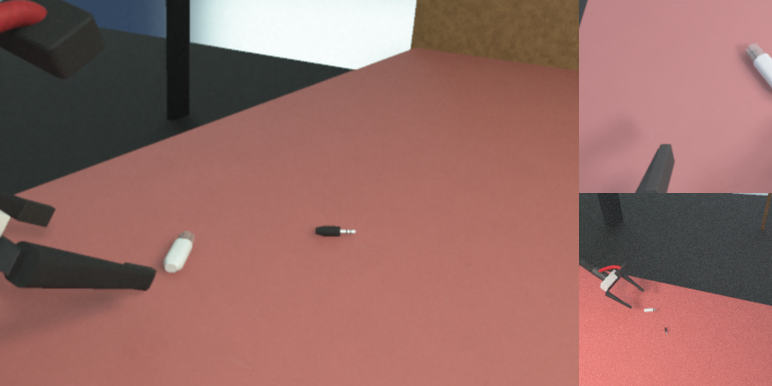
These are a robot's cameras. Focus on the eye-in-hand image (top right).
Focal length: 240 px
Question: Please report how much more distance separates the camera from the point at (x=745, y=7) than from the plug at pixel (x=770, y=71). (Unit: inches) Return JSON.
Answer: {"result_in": 2.1}

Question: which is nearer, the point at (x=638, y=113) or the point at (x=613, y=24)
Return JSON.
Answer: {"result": "point at (x=638, y=113)"}

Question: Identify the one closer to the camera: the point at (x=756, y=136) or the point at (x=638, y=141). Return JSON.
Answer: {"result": "point at (x=756, y=136)"}

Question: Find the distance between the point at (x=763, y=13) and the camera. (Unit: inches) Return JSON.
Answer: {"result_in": 8.5}

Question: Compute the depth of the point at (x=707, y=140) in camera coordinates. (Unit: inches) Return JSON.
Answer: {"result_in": 7.3}

